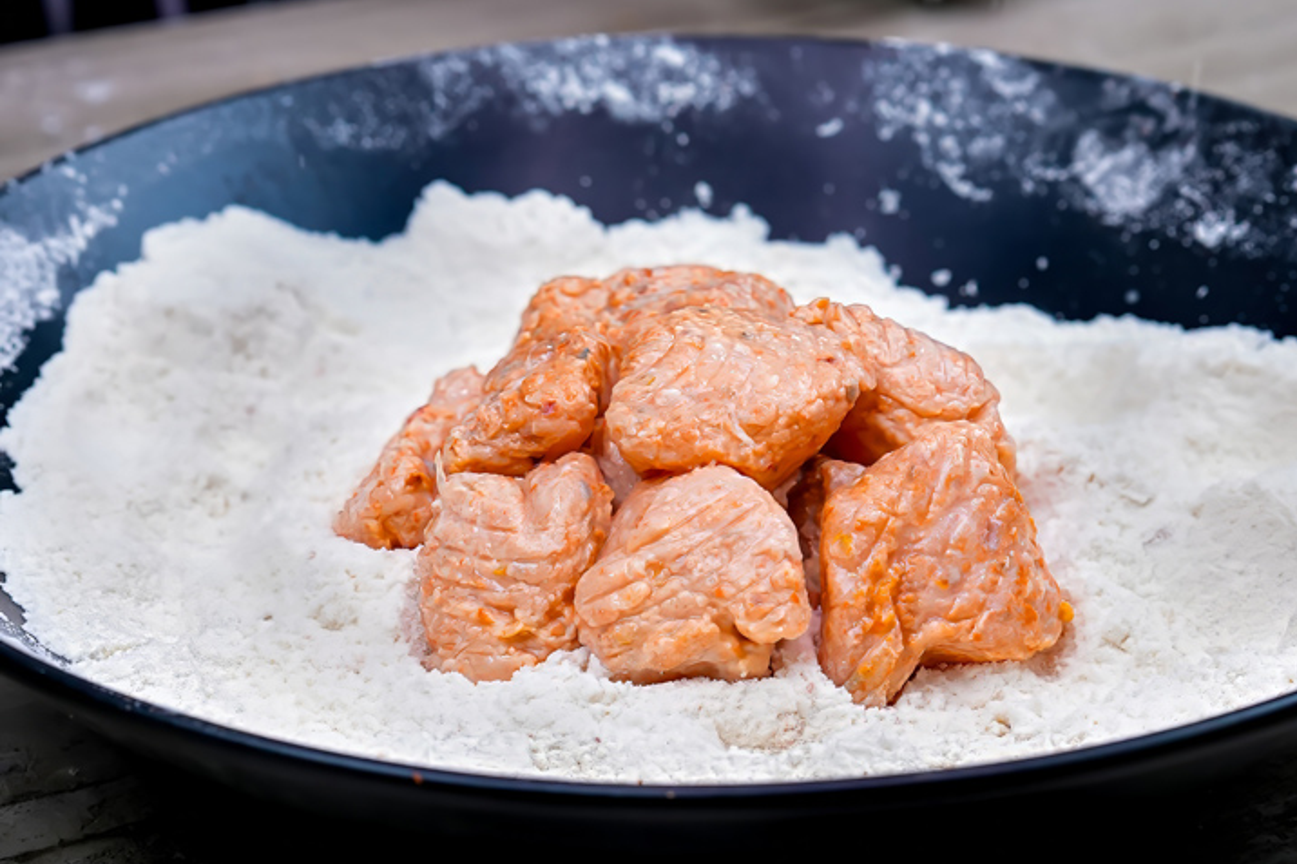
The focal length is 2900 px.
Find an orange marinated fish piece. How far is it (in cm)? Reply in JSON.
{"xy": [930, 567], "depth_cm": 49.6}
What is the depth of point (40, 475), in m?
0.529
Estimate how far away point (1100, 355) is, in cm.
59.5
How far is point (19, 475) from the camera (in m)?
0.528
